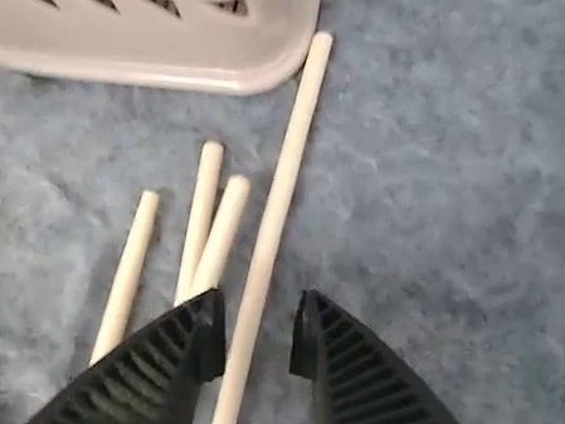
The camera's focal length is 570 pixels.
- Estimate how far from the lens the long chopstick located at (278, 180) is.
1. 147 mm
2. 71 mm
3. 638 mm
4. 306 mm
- 1
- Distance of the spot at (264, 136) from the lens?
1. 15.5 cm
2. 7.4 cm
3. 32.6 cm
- 1
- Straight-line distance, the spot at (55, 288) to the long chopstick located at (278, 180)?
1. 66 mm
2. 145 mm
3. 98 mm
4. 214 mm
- 1
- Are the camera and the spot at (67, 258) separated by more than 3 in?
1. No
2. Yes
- 2
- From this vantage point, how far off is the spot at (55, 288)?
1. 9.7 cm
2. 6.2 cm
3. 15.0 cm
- 3
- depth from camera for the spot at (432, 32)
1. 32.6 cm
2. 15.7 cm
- 2
